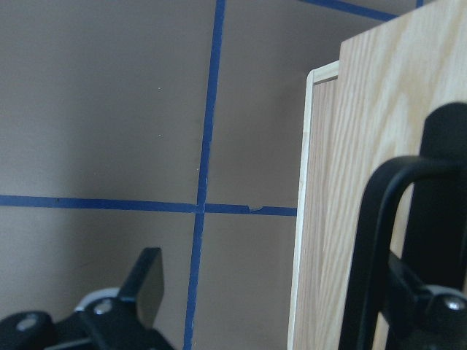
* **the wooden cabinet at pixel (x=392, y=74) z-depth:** 20.3 centimetres
